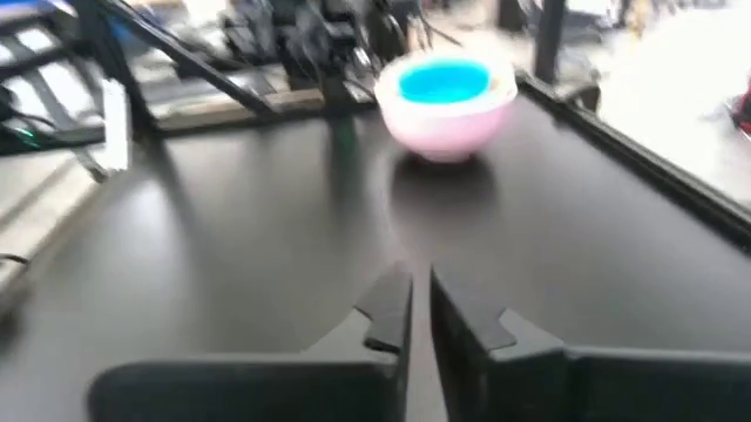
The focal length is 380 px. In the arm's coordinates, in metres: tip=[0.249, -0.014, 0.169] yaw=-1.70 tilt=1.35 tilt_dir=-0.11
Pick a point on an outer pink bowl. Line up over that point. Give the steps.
Outer pink bowl: pixel (441, 130)
Spot straight below the gripper: below the picture
Gap right in the picture ≈ 0.057 m
Gap up in the picture ≈ 0.349 m
Picture right, in the arm's axes = (cos(yaw), sin(yaw)) = (cos(-1.70), sin(-1.70)) = (-0.129, -0.992)
Picture up, in the arm's axes = (-sin(yaw), cos(yaw)) = (0.992, -0.129)
Move = gap right * picture right + gap up * picture up = 0.057 * (-0.129, -0.992) + 0.349 * (0.992, -0.129) = (0.339, -0.102) m
Goal = tip + move = (0.249, -0.014) + (0.339, -0.102) = (0.588, -0.116) m
Distance to move = sqrt(0.339^2 + (-0.102)^2) = 0.354 m
Lined up already (within 0.02 m)? 0.354 >= 0.02, so no
